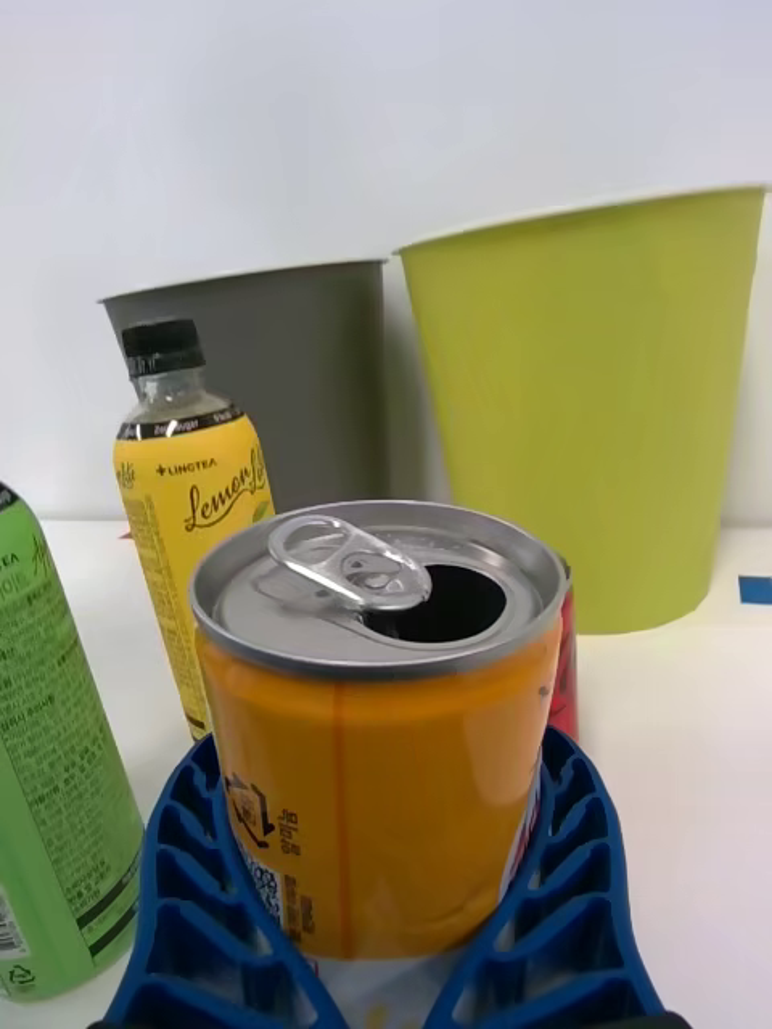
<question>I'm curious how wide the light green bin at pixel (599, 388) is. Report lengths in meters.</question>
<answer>Maybe 0.162 metres.</answer>
